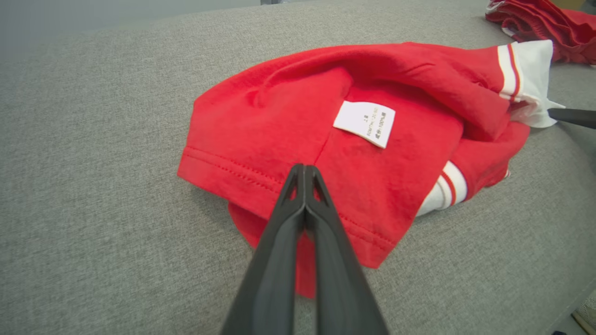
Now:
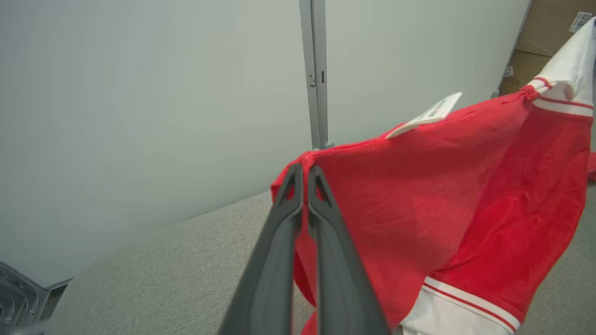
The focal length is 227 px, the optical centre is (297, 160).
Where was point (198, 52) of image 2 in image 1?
out of view
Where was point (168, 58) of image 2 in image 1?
out of view
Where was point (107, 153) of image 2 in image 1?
out of view
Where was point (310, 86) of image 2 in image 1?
out of view
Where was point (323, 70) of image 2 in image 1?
out of view
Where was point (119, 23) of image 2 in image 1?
out of view
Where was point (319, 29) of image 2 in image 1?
out of view
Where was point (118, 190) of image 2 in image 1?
out of view
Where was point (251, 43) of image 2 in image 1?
out of view
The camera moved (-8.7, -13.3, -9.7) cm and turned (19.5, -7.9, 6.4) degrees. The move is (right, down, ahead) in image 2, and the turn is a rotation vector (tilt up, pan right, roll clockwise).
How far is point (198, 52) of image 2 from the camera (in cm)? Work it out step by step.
Match in image 1: out of view, so can't triangulate
Estimated depth ≈ 45.2 cm
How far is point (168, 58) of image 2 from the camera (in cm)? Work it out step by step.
Match in image 1: out of view, so can't triangulate
Estimated depth ≈ 43.4 cm
